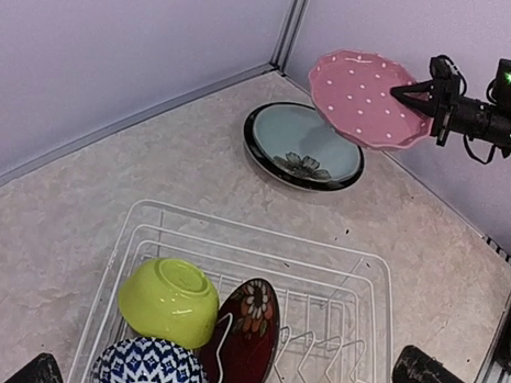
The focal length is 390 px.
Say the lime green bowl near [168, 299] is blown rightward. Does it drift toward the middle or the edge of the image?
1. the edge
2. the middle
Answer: 2
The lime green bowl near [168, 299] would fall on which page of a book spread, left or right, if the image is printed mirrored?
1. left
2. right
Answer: 2
